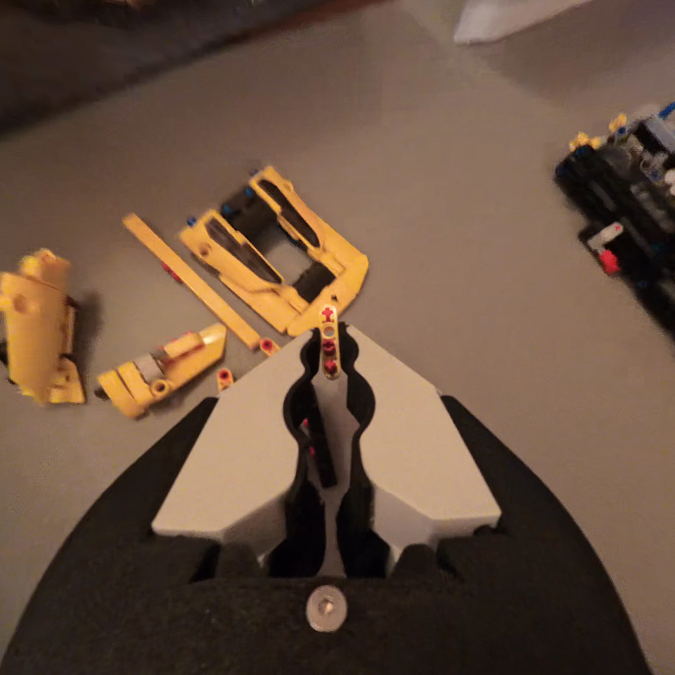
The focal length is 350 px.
Q1. Is the separation between point (252, 449) and the camera under 16 cm?
A1. Yep

Q2. Is the separation between point (444, 302) and the camera under 40 cm?
A2. Yep

Q3. Is the separation between point (110, 2) and the camera under 40 cm?
A3. Yep

Q4. Is the separation between point (467, 414) and the camera under 6 cm?
A4. Nope

Q5. Is the separation between point (106, 223) and the camera under 10 cm?
A5. Nope

